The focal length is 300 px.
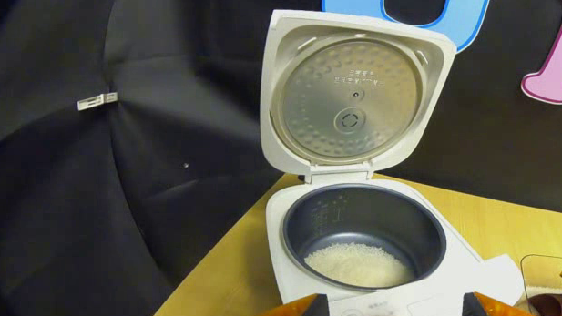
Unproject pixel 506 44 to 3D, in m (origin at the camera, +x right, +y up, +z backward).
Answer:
(0.351, 0.233, -0.346)

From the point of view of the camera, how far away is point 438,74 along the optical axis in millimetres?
325

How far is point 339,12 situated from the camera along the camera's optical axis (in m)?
0.456

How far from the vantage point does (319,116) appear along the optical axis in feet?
1.209

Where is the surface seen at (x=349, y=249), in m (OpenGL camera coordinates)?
(0.097, -0.160, -0.419)

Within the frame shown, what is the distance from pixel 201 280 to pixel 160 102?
1.482 feet

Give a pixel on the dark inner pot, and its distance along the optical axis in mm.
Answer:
(363,235), 443 mm

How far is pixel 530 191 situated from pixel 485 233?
0.185 metres

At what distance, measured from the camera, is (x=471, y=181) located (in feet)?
1.847

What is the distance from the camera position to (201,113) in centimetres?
70.6

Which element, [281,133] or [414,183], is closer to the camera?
[281,133]

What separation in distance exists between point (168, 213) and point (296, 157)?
1.655 ft

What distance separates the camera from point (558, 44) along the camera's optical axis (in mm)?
287

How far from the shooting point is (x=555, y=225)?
1.497 ft

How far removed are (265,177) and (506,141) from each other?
632 millimetres

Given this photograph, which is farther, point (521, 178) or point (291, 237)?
point (521, 178)

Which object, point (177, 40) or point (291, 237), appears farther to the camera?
point (177, 40)

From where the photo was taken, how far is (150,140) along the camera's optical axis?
67.5 cm
